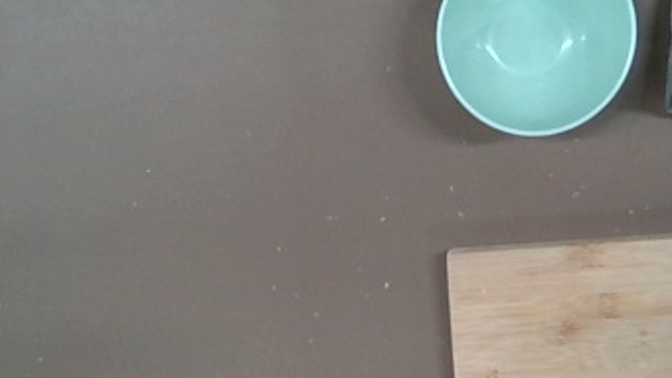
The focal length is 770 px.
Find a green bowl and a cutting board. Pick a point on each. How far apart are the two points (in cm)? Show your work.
Green bowl: pixel (536, 18), depth ≈ 49.2 cm
Cutting board: pixel (615, 359), depth ≈ 53.9 cm
Gap in the image plane ≈ 23.6 cm
Depth gap = 53.9 - 49.2 = 4.7 cm
Straight-line distance = sqrt(gap in the image plane^2 + depth gap^2) = sqrt(23.6^2 + 4.7^2) = 24.1 cm
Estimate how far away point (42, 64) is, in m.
0.53
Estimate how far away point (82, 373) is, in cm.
57.1
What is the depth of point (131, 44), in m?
0.52
